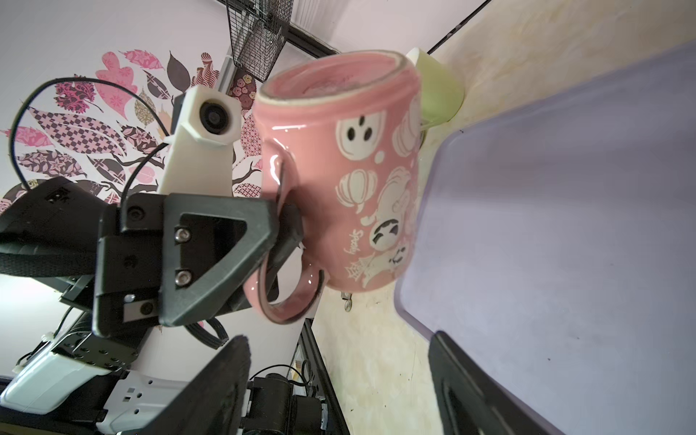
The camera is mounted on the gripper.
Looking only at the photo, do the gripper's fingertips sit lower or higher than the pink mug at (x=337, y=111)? Lower.
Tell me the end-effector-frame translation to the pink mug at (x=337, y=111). Left by 0.2 centimetres, up by 7.8 centimetres and forward by 3.1 centimetres.
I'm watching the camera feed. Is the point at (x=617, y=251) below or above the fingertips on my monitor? Above.
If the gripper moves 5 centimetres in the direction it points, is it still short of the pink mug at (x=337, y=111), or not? No.
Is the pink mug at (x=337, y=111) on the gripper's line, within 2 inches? No.
